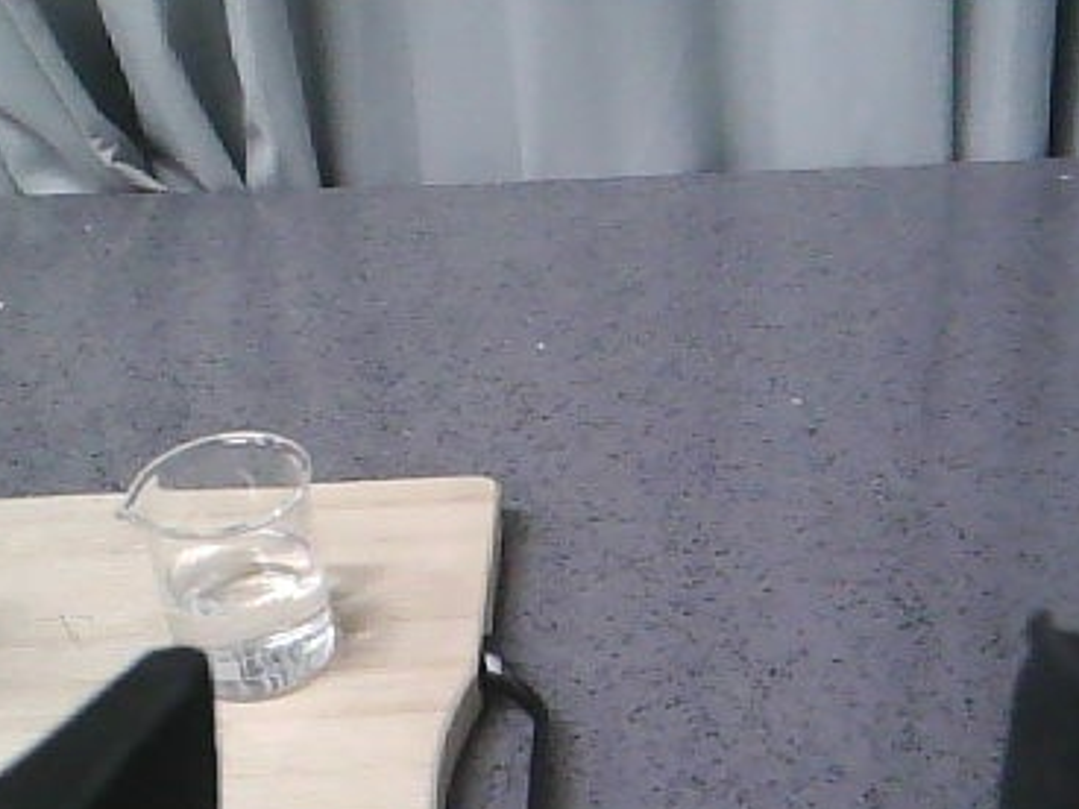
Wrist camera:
- If you counted objects on each side of the photo's vertical midline, which side's count, left or right, would leave out the cup?
(A) left (B) right
- B
- Want the cup closer to the image centre? Push it from which side, left or right?
(A) right (B) left
- B
